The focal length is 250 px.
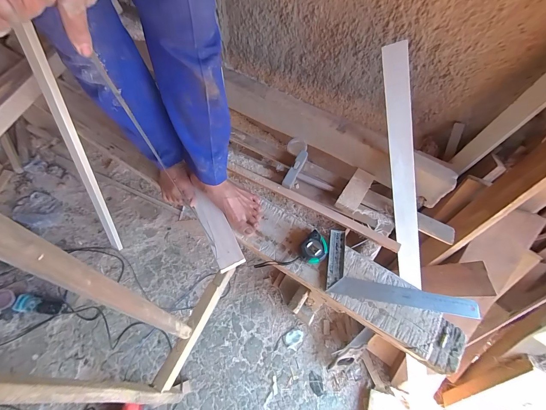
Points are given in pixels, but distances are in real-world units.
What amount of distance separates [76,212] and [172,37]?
1.467 m

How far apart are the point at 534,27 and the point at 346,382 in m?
1.327

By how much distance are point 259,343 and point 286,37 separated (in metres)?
1.288

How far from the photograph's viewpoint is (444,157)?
2.985ft

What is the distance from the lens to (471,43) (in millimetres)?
693

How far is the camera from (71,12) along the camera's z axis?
244 millimetres

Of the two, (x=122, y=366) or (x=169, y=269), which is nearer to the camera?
(x=122, y=366)

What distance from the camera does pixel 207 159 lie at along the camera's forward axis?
1.936 ft

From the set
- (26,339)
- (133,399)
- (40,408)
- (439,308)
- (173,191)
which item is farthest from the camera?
(26,339)

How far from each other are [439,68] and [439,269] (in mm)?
663

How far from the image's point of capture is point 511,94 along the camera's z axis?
709mm

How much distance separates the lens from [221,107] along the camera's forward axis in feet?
1.668

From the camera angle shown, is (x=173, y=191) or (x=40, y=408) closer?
(x=173, y=191)

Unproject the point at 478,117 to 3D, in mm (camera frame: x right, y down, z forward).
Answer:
(647, -276, 802)

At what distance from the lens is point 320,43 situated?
2.976 ft

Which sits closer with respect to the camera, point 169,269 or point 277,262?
point 277,262

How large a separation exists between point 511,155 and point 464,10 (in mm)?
450

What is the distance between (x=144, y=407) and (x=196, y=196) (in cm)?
89.6

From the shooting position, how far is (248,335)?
1.182 metres

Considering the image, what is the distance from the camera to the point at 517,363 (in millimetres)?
896

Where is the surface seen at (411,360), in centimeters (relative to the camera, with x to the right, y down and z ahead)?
(50.1, 56.1, 92.2)

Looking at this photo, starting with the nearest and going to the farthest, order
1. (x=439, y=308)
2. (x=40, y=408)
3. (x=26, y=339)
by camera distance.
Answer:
(x=439, y=308)
(x=40, y=408)
(x=26, y=339)

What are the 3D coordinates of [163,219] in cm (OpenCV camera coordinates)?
(-60.9, 8.0, 142.0)
